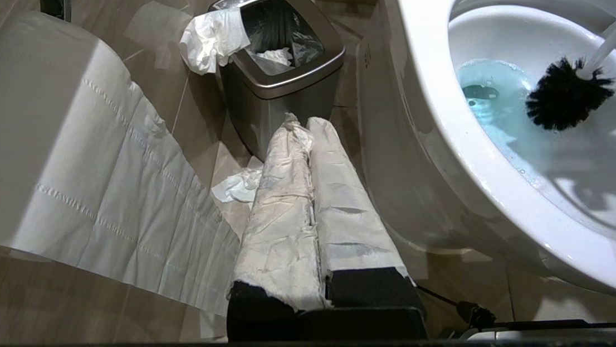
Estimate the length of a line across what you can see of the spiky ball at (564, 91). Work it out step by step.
Physical size: about 8.5 cm
Endpoints: (545, 70), (587, 117)
Apparent size = sqrt((587 - 545)^2 + (117 - 70)^2) = 63 px
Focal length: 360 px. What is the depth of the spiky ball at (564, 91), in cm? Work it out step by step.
Depth = focal length * physical size / apparent size = 360 * 8.5 / 63 = 48.6 cm
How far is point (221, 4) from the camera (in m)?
0.63
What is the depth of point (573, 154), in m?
0.50
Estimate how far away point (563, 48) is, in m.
0.54
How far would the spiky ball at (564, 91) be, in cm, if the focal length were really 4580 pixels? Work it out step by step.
Depth = focal length * physical size / apparent size = 4580 * 8.5 / 63 = 617.9 cm
